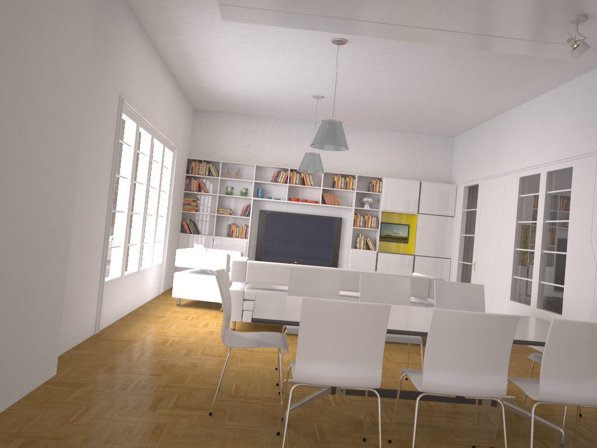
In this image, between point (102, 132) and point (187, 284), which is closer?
point (102, 132)

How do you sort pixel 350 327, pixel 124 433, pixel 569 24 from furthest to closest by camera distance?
1. pixel 569 24
2. pixel 124 433
3. pixel 350 327

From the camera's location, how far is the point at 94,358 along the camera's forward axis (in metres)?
4.50

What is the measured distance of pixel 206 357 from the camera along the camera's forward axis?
4.89 m

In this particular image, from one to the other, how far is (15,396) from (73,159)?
169cm

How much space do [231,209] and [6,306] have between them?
7249 millimetres

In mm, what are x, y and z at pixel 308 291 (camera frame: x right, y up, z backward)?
(93, -713, -4715)

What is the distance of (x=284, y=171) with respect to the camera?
409 inches

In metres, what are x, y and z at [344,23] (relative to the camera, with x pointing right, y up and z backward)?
(0.45, 1.85, -5.05)

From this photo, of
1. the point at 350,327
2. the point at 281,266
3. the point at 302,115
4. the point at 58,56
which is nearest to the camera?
the point at 350,327

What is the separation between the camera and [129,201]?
20.5 ft

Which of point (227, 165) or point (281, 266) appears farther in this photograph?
point (227, 165)

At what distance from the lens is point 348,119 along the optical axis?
10026mm

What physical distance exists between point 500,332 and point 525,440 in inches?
48.2

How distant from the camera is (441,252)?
10.2 m

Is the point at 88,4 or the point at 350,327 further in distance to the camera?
the point at 88,4

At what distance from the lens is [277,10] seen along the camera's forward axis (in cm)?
490

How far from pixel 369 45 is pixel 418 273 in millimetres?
3015

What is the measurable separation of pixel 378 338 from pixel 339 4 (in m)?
3.15

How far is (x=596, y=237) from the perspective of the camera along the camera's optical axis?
19.0 ft

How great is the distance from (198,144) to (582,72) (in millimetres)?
6839

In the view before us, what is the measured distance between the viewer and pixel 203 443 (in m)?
2.97

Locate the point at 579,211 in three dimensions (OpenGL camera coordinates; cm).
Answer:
(335, 2, -617)
